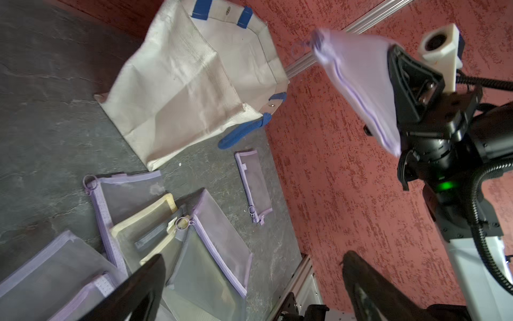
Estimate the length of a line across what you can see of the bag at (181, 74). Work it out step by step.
True span ≈ 38.4 cm
Edges: (105, 111), (269, 32)
Span in pixels = √((269 - 105)² + (111 - 32)²) = 182 px
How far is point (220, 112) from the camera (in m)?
0.255
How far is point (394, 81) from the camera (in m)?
0.192
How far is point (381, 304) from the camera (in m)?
0.067
